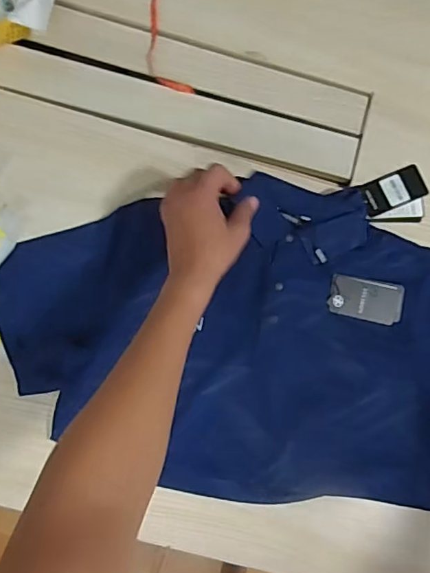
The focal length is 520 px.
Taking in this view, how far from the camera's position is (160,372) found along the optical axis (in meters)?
0.47

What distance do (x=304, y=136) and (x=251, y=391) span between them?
38.5cm

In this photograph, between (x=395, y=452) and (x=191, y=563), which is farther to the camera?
(x=191, y=563)

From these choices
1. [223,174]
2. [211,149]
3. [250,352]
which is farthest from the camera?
[211,149]

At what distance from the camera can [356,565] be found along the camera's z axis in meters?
0.62

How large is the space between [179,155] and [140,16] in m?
0.21

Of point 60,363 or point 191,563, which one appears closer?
point 60,363

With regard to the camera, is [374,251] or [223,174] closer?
[223,174]

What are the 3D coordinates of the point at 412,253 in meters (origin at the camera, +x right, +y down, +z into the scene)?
(0.270, -0.042, 0.696)

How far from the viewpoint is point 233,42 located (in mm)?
827

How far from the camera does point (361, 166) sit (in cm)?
74.2

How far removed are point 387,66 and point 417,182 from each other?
0.740ft

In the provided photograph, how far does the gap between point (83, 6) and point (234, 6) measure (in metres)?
0.22

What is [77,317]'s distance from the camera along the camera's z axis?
66.4 cm

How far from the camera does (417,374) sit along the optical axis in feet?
2.17

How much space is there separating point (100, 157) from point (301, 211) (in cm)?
27.4

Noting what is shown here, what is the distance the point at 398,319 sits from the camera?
0.69 metres

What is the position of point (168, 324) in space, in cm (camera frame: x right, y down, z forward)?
(-4.3, 3.8, 49.3)

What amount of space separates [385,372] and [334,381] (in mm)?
68

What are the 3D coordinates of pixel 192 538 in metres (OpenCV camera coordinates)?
(-0.027, 0.314, 0.614)

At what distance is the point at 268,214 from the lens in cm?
66.1

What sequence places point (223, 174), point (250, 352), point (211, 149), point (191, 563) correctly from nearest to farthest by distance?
point (223, 174)
point (250, 352)
point (211, 149)
point (191, 563)

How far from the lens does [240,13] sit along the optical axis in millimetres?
834
